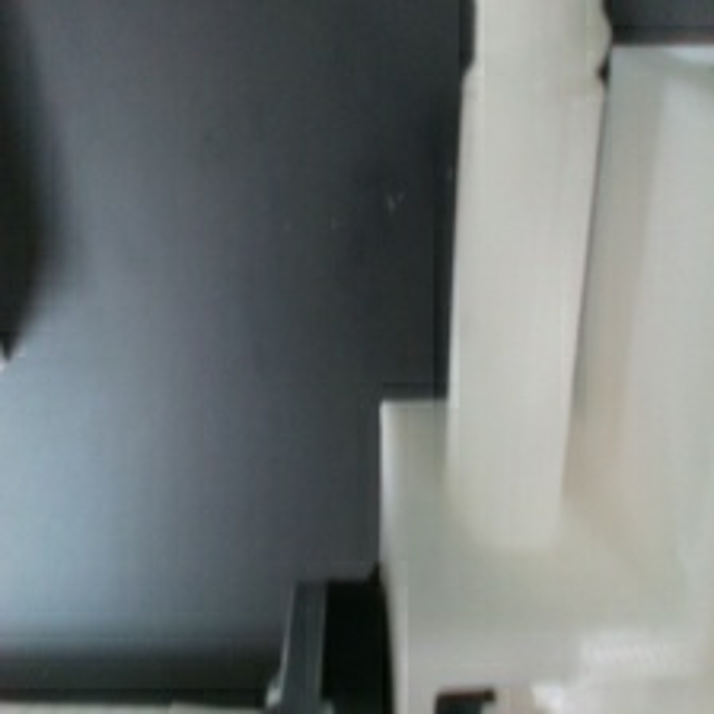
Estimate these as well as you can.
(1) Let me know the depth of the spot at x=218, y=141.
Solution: 12.9 cm
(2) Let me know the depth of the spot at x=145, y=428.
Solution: 15.0 cm
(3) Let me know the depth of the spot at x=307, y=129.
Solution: 12.7 cm
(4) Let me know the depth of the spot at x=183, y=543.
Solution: 15.9 cm
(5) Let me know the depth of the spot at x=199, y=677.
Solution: 17.1 cm
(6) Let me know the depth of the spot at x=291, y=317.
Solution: 13.9 cm
